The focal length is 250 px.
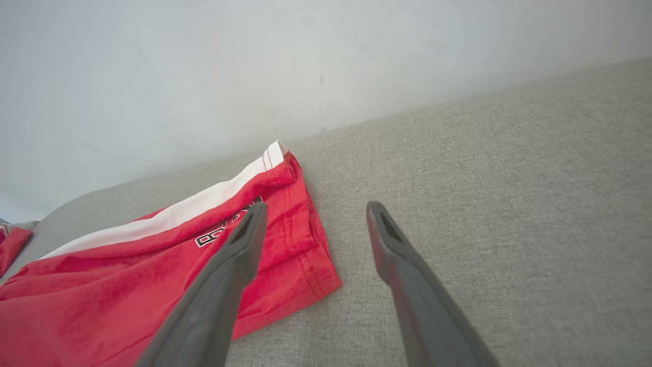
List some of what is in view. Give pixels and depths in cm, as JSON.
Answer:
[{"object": "garment", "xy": [153, 274], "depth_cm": 17.9}]

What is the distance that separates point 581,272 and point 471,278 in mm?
48

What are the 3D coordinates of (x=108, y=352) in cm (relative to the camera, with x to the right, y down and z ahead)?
(-12.7, 8.7, 13.8)

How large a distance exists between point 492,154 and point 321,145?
146mm

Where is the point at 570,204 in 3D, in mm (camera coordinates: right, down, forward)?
(133, 1, 132)

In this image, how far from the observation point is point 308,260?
0.150 m

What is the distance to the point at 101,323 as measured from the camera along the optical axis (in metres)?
0.153

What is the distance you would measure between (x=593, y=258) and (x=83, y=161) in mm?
847

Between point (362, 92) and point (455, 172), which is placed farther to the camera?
point (362, 92)

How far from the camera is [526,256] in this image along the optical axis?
12.3cm

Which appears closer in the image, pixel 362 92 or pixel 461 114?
pixel 461 114

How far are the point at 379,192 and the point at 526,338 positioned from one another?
0.367 ft

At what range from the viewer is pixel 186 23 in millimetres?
326

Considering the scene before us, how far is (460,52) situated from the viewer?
1.045 feet

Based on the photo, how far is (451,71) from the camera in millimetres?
338

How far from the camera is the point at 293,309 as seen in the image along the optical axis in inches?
5.41

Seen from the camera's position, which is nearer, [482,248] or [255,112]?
[482,248]

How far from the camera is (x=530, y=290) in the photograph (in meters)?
0.114
